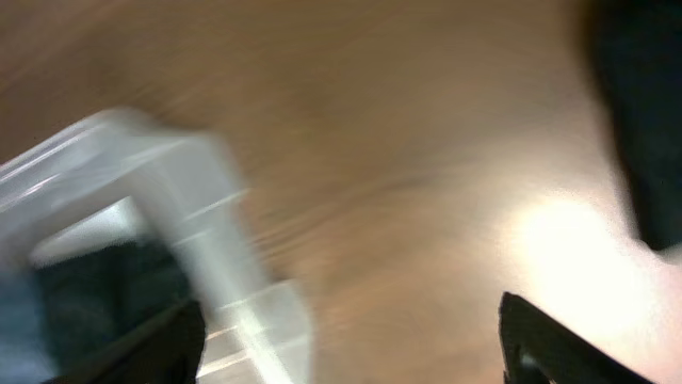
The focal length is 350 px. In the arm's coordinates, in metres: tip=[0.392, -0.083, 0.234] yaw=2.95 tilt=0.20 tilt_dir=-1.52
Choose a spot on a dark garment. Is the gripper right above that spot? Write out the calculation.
Dark garment: pixel (635, 35)
Going straight down, the gripper lands at: (352, 169)
Error right in the image ≈ 0.230 m
Error up in the image ≈ 0.116 m
Image right, in the arm's axes = (cos(yaw), sin(yaw)) = (cos(2.95), sin(2.95)) = (-0.982, 0.190)
Image up, in the arm's axes = (-sin(yaw), cos(yaw)) = (-0.190, -0.982)
Move = error right × image right + error up × image up = 0.230 × (-0.982, 0.190) + 0.116 × (-0.190, -0.982) = (-0.248, -0.070) m
New position = tip + move = (0.392, -0.083) + (-0.248, -0.070) = (0.144, -0.153) m
Length of the move = √((-0.248)² + (-0.070)²) = 0.258 m
Lined up (within 0.02 m)? 0.258 ≥ 0.02, so no
